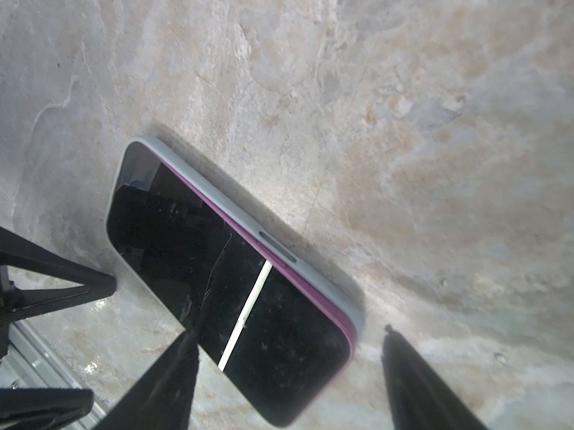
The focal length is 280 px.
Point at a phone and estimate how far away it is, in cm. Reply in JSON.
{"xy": [276, 325], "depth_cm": 12.4}
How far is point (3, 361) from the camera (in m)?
0.29
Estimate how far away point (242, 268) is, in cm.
12.7
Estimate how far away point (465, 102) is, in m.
0.10
